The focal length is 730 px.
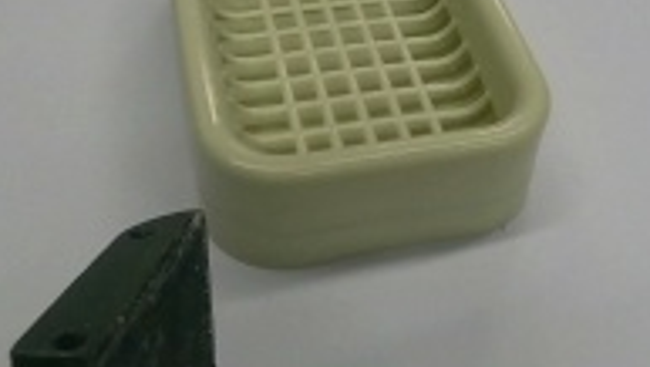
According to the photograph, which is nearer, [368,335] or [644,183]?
[368,335]

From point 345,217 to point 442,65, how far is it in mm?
54

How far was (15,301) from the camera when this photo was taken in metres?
0.171

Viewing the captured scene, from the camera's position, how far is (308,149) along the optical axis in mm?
176

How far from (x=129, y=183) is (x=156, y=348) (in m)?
0.118

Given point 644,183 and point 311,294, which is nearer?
point 311,294

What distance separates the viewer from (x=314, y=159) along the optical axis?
159 mm

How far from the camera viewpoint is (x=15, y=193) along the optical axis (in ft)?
0.627

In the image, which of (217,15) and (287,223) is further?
(217,15)

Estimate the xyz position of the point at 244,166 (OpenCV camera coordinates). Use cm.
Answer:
(-1.7, -0.3, 15.7)

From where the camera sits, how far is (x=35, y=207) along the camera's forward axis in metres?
0.189

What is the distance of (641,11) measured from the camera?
24.4 centimetres

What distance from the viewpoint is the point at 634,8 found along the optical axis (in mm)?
244

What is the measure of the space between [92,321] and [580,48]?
0.198m

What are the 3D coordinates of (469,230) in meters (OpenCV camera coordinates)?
(0.037, 0.012, 0.182)

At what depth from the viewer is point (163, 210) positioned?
0.618 ft

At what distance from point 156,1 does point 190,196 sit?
82 millimetres
